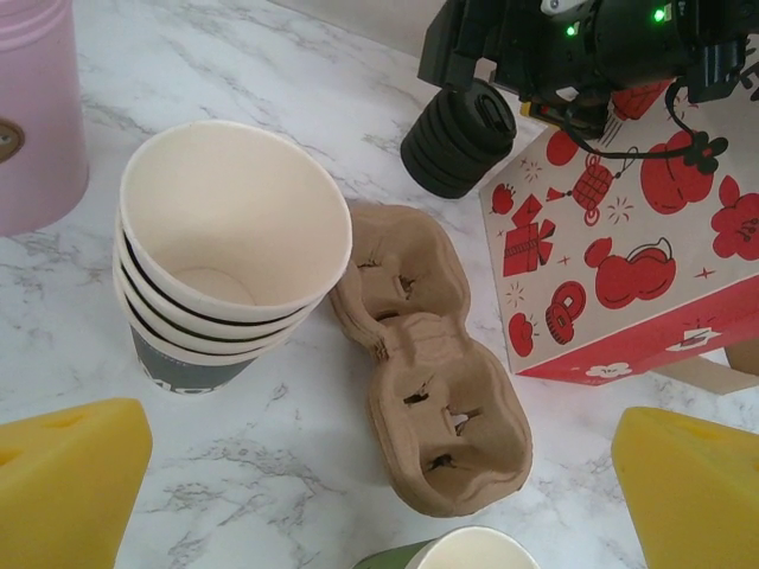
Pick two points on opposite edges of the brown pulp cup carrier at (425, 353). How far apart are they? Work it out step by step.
Physical span ≈ 21.2 cm
Edges: (375, 205), (478, 508)
Span in pixels = √((478 − 375)² + (508 − 205)²) = 320 px
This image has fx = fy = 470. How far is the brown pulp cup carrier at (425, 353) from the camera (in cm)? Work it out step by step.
Depth = focal length × physical span / span in pixels = 470 × 21.2 / 320 = 31.1 cm
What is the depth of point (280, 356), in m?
0.325
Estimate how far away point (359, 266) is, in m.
0.365
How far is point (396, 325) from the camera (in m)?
0.311
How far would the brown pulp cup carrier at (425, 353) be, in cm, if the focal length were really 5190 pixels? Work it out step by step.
Depth = focal length × physical span / span in pixels = 5190 × 21.2 / 320 = 343.8 cm
